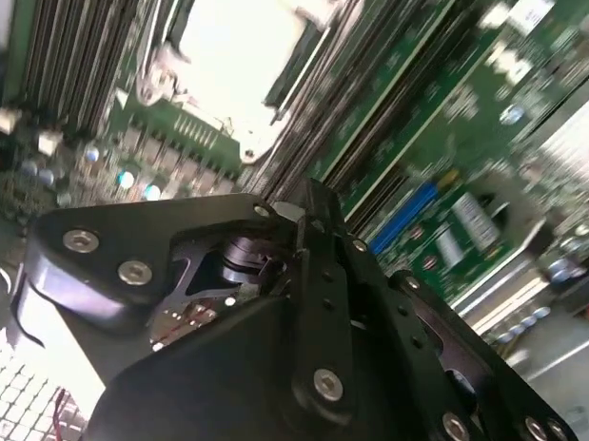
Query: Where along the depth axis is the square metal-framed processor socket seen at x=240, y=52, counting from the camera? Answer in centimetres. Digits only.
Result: 15.9
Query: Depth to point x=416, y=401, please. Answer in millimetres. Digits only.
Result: 70
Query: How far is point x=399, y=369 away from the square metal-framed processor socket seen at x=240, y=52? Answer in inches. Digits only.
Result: 5.4
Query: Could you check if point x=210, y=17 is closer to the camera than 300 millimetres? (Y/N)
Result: Y.
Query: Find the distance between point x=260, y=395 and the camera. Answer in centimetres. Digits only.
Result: 6.5
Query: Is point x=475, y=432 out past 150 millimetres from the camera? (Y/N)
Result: N.
